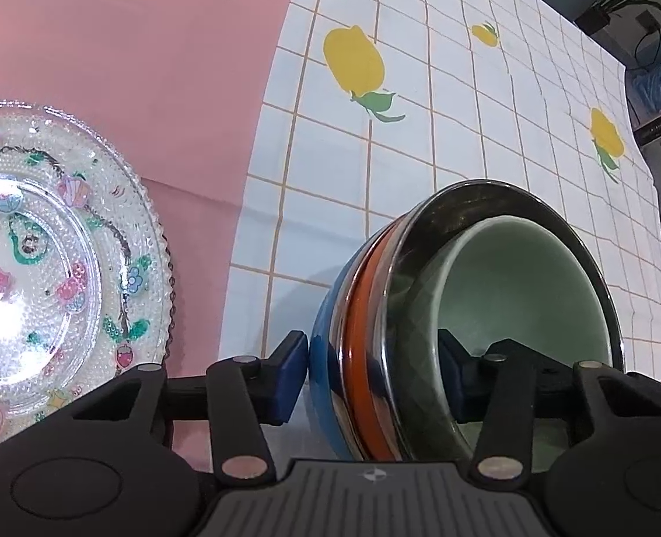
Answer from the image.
measured depth of the point at [146, 503] (cm): 5.2
the point at [587, 283] z distance from camera (cm): 15.8
spatial distance the point at [146, 503] to the point at [593, 253] (cm): 41.1
measured depth of the point at [427, 382] (cm): 11.0
the point at [76, 380] camera depth (cm): 14.3
measured depth of the point at [187, 369] (cm): 18.3
lens-to-point at [593, 253] distance (cm): 35.7
camera depth of the point at [334, 154] (cm): 25.1
